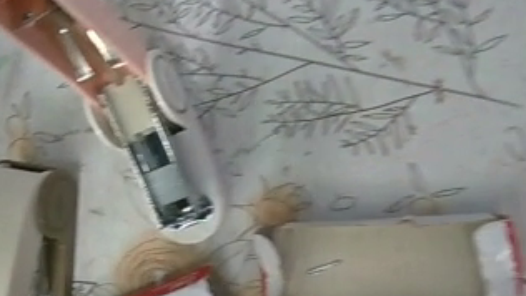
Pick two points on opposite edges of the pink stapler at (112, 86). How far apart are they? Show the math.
Real size: about 3.0 cm
Edges: (85, 108), (157, 51)
Size in the image = sqrt((157 - 85)^2 + (108 - 51)^2) = 92 px
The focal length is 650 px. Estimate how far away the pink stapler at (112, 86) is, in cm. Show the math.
Depth = focal length * real size / size in the image = 650 * 3.0 / 92 = 21.2 cm
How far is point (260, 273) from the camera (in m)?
0.23
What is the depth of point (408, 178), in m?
0.21
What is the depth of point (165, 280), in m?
0.25
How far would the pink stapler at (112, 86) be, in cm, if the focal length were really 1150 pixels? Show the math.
Depth = focal length * real size / size in the image = 1150 * 3.0 / 92 = 37.5 cm
